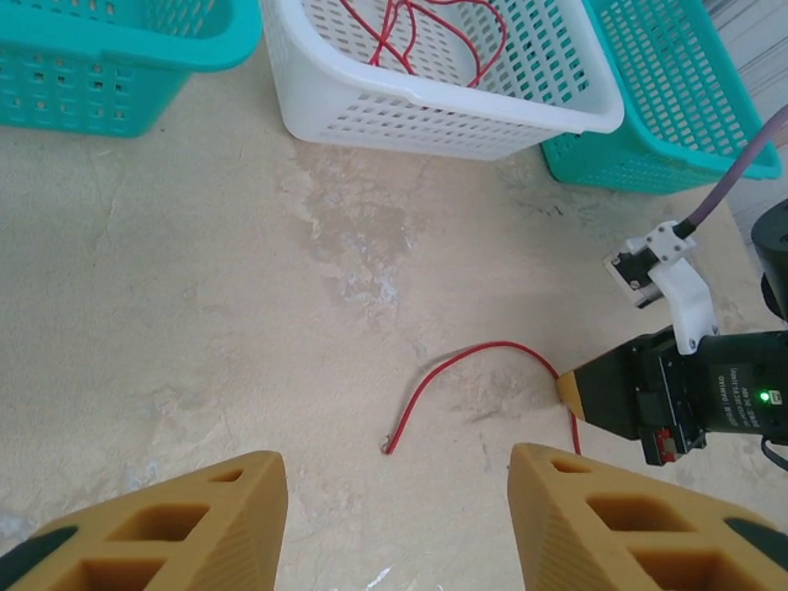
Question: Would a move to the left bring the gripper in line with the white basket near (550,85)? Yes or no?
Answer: No

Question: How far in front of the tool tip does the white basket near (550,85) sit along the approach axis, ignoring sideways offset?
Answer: Approximately 0.350 meters

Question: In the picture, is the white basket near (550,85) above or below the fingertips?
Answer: Above

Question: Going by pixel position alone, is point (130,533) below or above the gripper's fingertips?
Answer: Below

